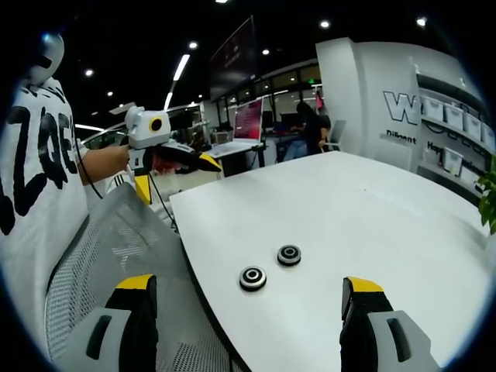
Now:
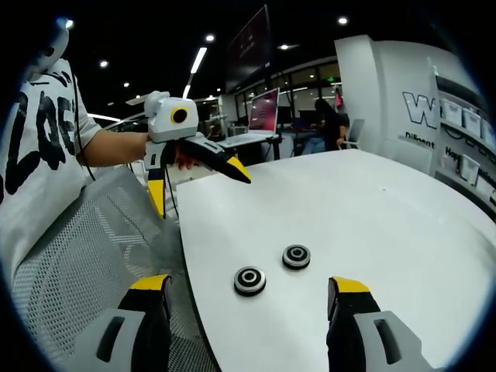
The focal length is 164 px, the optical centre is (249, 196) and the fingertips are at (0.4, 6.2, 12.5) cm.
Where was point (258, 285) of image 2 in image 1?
[260, 281]
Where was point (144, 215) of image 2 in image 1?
[149, 228]
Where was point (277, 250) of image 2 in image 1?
[271, 250]
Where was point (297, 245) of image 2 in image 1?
[290, 245]
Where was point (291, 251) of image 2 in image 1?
[285, 250]
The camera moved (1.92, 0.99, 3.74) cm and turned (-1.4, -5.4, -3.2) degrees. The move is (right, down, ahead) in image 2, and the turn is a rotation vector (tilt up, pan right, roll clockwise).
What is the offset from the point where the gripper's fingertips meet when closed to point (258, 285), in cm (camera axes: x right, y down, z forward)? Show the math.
Match in image 1: (260, 281)
Lens distortion: large, but it has little effect on this depth
With the camera's turn undone = (260, 281) rotated by (1.4, 5.4, 3.2) degrees = (271, 278)
Parallax in x = 271 - 258 = 13 px
Pixels from centre = 271 - 249 = 22 px
Depth = (focal length * move right - pixels from centre * move ahead) / parallax = (164 * 1.92 - 22 * 3.74) / 13 = (314.88 - 82.28) / 13 = 232.6 / 13 = 17.9 cm
Right of the camera ≈ 1.1 cm
Down from the camera ≈ 10.8 cm
Offset = (right, down, depth) - fingertips = (1.1, 10.8, 17.9) - (0.4, 6.2, 12.5) = (0.7, 4.6, 5.4) cm
Between the fingers? no
